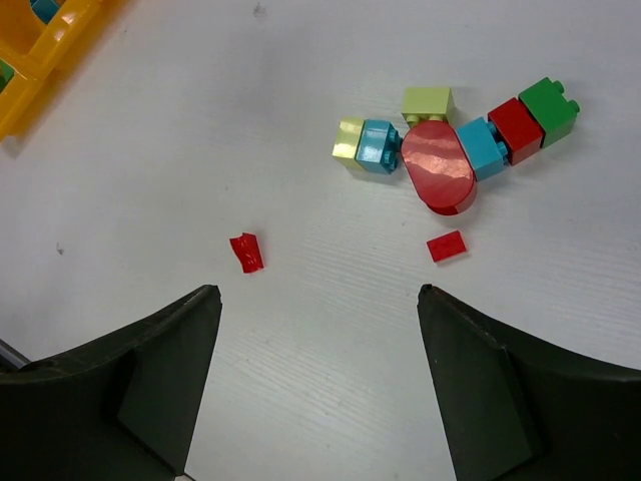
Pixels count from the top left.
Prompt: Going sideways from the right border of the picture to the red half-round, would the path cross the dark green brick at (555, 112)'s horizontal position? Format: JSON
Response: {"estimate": "yes"}

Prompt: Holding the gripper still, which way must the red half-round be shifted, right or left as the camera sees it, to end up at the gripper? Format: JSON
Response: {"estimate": "left"}

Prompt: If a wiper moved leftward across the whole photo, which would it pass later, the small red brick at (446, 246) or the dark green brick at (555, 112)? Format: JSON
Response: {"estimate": "the small red brick"}

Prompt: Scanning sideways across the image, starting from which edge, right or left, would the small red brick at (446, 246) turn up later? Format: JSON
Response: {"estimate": "left"}

